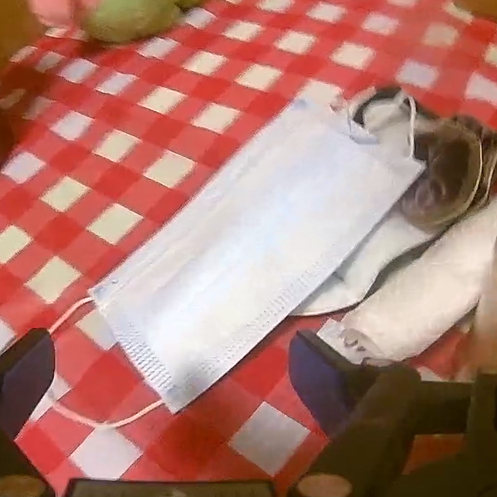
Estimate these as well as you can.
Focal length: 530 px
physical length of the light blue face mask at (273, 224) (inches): 6.5
